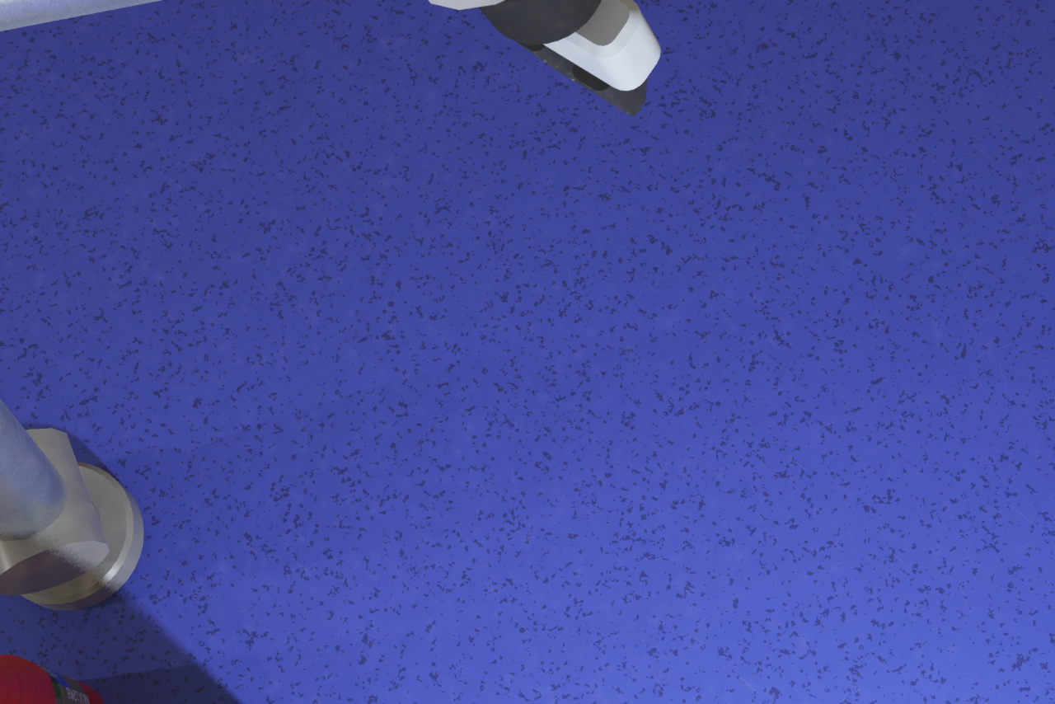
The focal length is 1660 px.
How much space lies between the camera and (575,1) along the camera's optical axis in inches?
32.54

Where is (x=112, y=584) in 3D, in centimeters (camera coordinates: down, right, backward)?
(17.8, -31.7, -127.0)

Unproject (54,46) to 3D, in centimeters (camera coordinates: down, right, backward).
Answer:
(-26.7, -41.4, -145.3)

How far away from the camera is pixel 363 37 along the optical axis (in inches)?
56.40

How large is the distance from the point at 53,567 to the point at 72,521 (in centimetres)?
4.4

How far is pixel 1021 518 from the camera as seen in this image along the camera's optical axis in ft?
4.118

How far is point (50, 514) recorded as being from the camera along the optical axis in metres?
1.161

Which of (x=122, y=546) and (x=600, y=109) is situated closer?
(x=122, y=546)

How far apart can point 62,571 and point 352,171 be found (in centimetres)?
40.8

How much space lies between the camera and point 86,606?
127.8 centimetres

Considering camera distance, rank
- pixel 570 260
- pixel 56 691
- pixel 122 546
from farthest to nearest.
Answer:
pixel 570 260 → pixel 122 546 → pixel 56 691

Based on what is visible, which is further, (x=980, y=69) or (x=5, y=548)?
(x=980, y=69)

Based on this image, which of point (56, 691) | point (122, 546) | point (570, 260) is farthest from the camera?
point (570, 260)

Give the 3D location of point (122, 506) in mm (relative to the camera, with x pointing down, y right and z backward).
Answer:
(119, -311, -1274)

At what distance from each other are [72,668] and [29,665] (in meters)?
0.144

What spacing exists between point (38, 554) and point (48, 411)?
0.207 m

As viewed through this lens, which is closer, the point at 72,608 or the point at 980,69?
the point at 72,608

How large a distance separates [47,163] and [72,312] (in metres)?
0.140

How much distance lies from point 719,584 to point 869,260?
291mm

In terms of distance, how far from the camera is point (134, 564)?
1287 mm

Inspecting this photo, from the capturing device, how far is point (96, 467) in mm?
1289

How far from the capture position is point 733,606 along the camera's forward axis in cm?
125.0

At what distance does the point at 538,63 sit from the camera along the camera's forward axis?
55.59 inches
